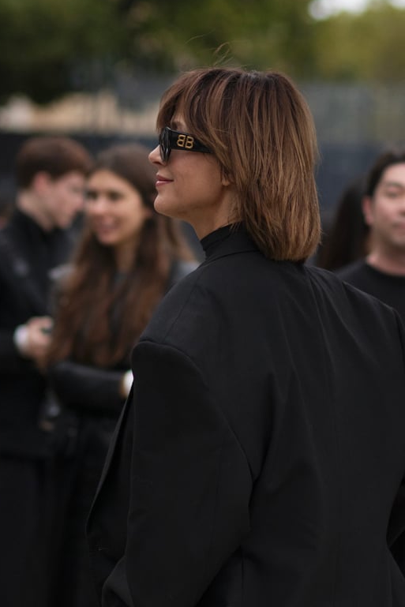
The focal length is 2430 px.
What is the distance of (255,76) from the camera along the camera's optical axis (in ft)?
14.6

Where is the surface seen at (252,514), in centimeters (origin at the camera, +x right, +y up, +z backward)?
(9, -36, -420)

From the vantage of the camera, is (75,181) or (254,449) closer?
(254,449)

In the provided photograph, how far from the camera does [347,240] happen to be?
917cm

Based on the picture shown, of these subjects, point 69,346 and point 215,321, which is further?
point 69,346

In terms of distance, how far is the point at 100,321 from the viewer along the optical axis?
837 centimetres

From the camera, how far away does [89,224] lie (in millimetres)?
8817

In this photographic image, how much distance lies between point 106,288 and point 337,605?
4280 millimetres

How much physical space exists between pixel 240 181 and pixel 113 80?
23628mm

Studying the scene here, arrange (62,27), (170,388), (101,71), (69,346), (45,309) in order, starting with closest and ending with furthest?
(170,388)
(69,346)
(45,309)
(101,71)
(62,27)

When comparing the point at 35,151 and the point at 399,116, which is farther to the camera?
the point at 399,116

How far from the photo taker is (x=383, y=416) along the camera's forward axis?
4.66 m

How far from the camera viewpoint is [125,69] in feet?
103

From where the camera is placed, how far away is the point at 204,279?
170 inches

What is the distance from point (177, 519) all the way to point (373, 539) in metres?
0.63

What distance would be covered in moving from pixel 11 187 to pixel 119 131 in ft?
36.9

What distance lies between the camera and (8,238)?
10444 mm

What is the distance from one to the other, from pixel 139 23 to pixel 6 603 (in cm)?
3828

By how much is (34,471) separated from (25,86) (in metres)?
36.6

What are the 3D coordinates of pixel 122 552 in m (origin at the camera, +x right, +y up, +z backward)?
(-0.15, -0.45, -4.44)

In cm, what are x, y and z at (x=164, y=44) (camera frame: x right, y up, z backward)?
(-74, 505, -4745)

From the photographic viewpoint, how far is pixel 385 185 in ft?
26.2

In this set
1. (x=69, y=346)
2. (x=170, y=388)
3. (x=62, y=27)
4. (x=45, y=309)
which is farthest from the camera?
(x=62, y=27)
